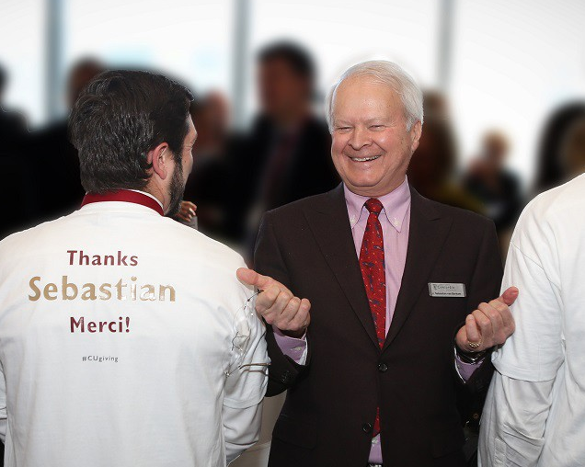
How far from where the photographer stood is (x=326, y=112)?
2139 millimetres

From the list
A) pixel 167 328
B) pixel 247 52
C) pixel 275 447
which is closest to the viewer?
pixel 167 328

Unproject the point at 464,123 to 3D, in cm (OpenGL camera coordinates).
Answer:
(125, 79, -523)

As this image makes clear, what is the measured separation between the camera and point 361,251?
198cm

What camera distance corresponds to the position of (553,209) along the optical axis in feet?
5.31

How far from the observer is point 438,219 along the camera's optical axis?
2021mm

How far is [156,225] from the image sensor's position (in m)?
1.60

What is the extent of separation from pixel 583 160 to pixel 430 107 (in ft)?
2.81

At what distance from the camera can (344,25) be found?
4762 mm

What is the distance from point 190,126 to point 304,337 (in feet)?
1.95

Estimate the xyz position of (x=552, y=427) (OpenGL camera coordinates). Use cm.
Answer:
(61, -45, -170)

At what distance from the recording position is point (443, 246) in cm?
197

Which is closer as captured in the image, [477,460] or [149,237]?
[149,237]

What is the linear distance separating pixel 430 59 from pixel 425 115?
3.00 metres

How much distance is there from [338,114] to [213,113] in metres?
2.22

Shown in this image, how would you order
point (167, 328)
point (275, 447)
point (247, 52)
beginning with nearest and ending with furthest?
point (167, 328)
point (275, 447)
point (247, 52)

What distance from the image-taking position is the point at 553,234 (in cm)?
161

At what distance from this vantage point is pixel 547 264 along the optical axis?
1611mm

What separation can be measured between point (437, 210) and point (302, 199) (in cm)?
39

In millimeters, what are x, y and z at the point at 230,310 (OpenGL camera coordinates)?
(-137, -169, -1595)

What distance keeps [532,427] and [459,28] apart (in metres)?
4.09

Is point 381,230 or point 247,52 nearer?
point 381,230

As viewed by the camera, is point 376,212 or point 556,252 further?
point 376,212
